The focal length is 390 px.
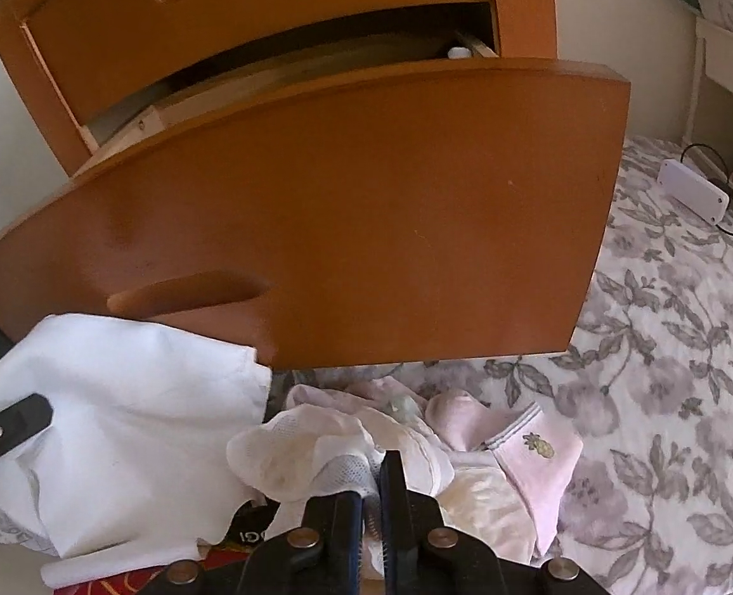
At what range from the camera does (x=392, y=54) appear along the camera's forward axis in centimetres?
34.7

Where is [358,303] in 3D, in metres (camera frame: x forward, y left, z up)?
(0.174, 0.004, -0.003)

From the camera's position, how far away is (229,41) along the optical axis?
24.9 cm

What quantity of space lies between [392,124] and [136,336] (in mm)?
161

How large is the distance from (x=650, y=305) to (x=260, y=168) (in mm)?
393

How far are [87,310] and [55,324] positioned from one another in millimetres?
36

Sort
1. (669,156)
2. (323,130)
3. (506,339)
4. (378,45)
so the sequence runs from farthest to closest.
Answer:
(669,156), (378,45), (506,339), (323,130)

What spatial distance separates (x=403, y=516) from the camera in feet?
0.269

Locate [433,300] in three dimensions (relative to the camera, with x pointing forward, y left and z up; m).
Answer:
(0.169, -0.029, -0.001)

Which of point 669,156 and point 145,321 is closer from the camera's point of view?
point 145,321

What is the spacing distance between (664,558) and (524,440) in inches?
6.42

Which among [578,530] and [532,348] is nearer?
[532,348]

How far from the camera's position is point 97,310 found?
184 mm

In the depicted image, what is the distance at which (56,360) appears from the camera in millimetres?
141

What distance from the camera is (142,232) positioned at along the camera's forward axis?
5.70 inches

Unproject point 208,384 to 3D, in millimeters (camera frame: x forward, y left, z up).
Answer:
(197, 87, -46)

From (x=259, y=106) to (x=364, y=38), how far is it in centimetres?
31.2

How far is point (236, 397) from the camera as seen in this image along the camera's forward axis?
7.99 inches

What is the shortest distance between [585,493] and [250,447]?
0.252m

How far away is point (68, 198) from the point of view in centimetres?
12.8

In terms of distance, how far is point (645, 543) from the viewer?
193mm

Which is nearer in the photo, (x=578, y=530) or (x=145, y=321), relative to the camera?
(x=145, y=321)

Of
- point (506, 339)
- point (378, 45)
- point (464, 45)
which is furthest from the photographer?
point (378, 45)
